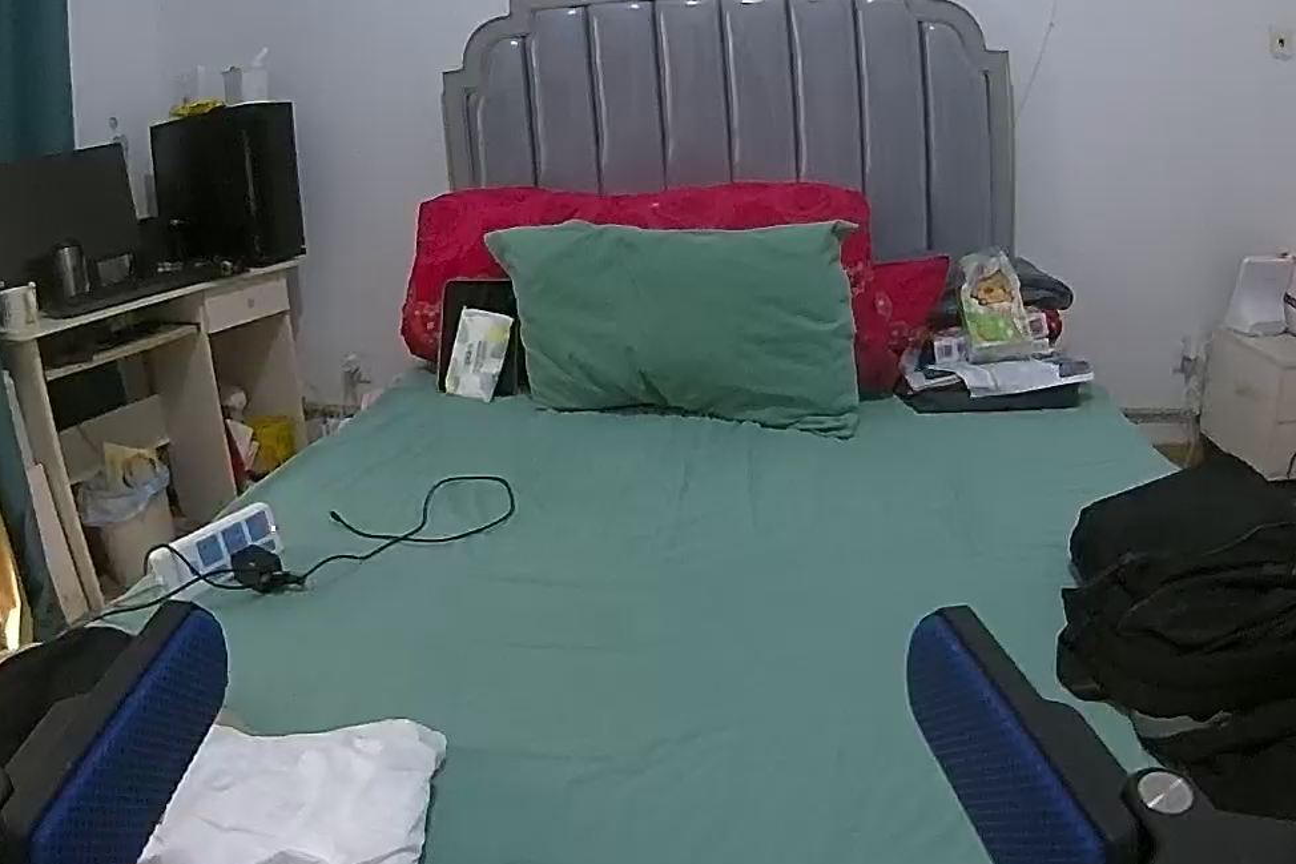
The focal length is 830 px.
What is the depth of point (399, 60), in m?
2.076
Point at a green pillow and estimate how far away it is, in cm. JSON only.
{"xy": [732, 325], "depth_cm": 138.3}
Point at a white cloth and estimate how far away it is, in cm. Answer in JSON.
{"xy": [304, 836], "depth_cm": 51.0}
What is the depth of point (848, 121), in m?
1.827
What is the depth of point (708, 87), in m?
1.885
